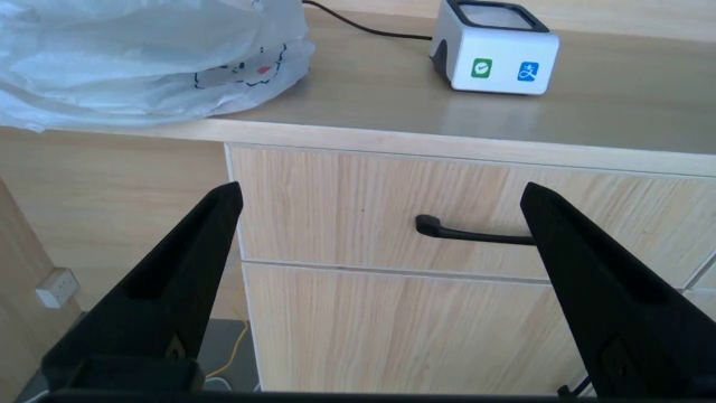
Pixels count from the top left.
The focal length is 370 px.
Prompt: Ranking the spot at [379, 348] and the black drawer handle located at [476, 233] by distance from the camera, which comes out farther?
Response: spot at [379, 348]

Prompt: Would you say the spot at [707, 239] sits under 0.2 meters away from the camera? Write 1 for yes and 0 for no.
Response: 0

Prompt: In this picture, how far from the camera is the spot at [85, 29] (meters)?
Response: 0.191

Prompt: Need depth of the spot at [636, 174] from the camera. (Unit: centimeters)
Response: 28.8

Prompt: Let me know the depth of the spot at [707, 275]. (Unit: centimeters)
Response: 36.2

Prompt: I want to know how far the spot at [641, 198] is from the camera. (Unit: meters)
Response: 0.303

